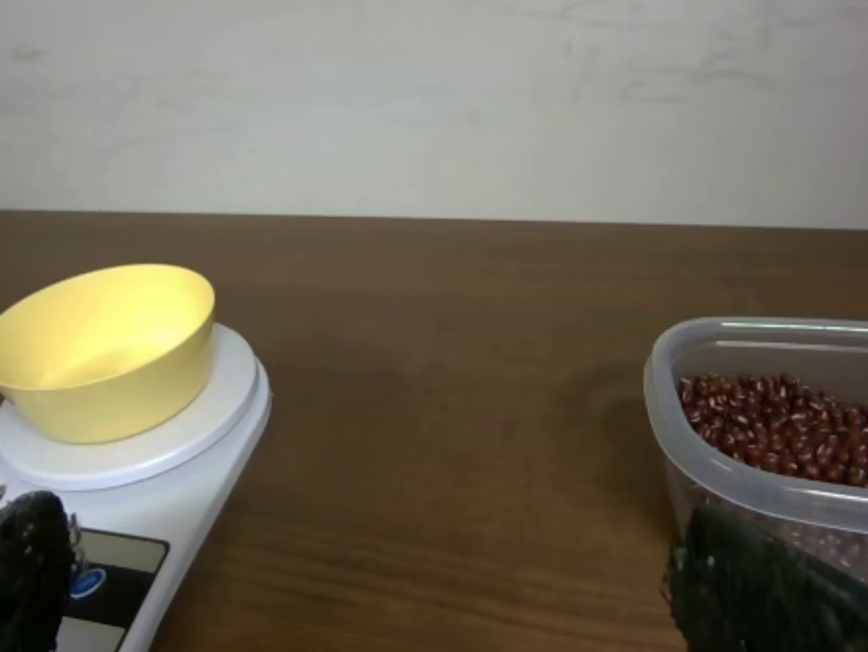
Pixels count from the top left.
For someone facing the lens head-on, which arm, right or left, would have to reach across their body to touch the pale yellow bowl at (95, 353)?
left
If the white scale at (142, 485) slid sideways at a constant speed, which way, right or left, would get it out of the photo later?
right
